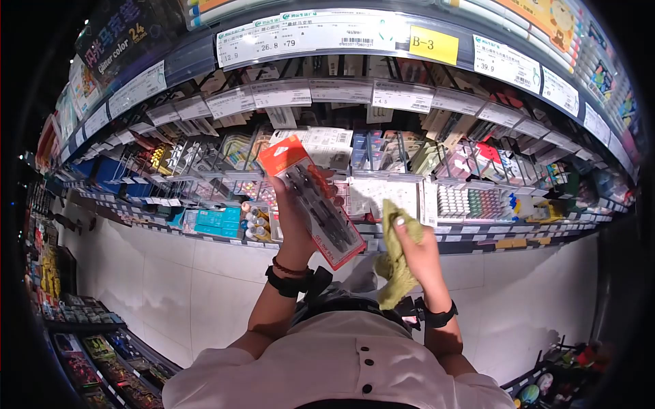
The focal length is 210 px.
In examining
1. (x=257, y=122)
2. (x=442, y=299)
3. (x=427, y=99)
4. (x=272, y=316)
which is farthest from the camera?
(x=257, y=122)

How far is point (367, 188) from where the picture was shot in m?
0.753

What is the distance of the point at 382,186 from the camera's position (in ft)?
2.433

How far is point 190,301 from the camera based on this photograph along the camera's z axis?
1.282m

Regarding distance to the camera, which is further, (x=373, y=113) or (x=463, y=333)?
(x=463, y=333)

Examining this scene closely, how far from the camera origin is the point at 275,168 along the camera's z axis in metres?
0.299

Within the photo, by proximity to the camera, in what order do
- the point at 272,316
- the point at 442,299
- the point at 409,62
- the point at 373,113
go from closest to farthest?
the point at 442,299, the point at 272,316, the point at 409,62, the point at 373,113

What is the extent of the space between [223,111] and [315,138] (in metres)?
0.264

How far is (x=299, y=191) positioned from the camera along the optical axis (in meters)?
0.299

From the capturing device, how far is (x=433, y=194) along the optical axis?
0.708 meters

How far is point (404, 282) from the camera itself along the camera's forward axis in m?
0.283

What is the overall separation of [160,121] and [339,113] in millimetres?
490

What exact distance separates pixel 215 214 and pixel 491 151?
152.4 centimetres

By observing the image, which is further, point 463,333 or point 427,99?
point 463,333

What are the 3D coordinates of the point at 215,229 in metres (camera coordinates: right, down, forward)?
(-0.775, 0.161, 1.216)

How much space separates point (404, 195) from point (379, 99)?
1.705 feet

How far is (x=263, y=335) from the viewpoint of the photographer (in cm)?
30.8

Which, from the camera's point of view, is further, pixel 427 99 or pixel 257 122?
pixel 257 122

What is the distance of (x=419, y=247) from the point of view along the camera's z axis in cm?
27.3

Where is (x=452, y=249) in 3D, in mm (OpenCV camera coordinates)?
(779, 293, 1191)

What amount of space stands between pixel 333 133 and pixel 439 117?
0.848 ft

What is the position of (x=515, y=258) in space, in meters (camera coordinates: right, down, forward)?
(1.569, 0.462, 1.246)

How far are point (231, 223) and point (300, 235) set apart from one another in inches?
44.56
